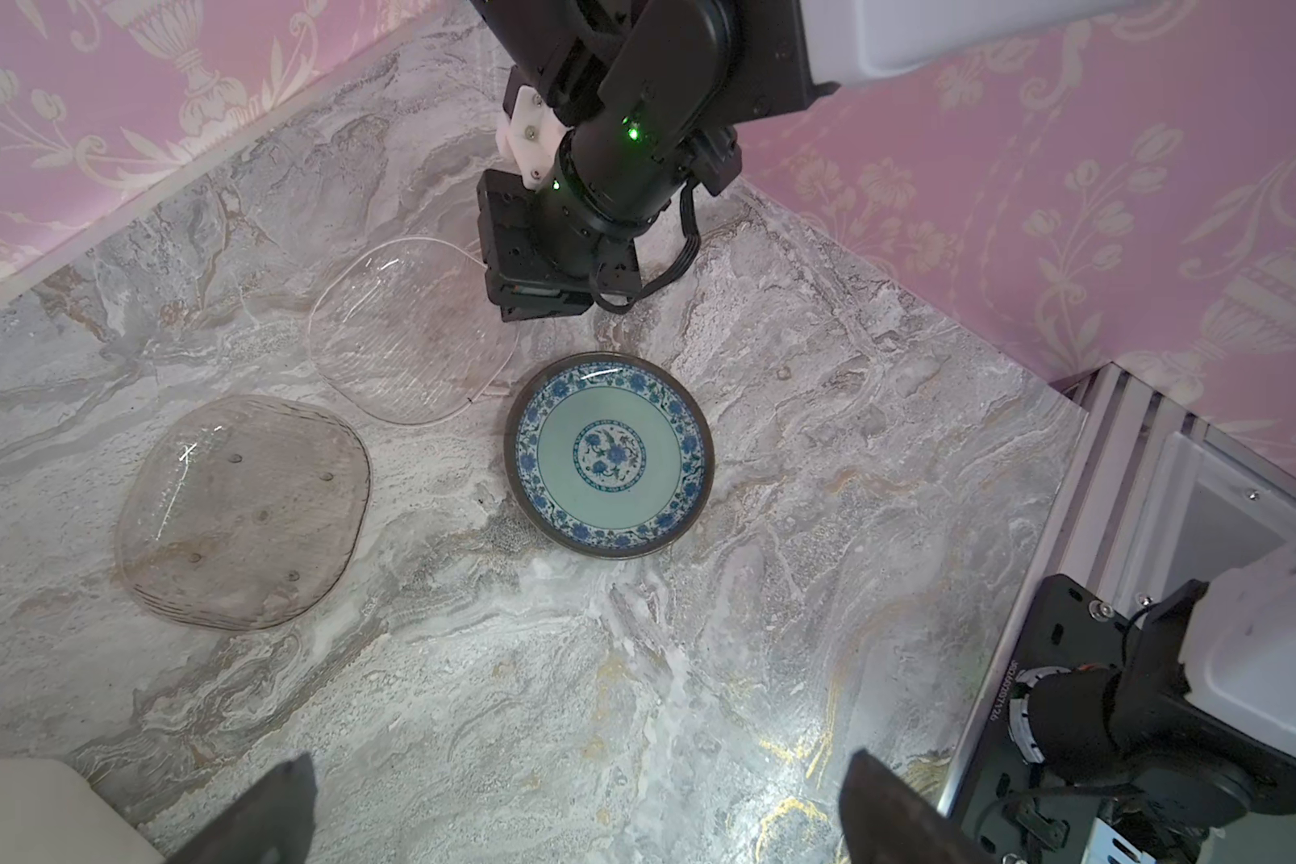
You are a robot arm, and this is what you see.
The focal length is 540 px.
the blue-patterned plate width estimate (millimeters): 151
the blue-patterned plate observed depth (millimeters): 402
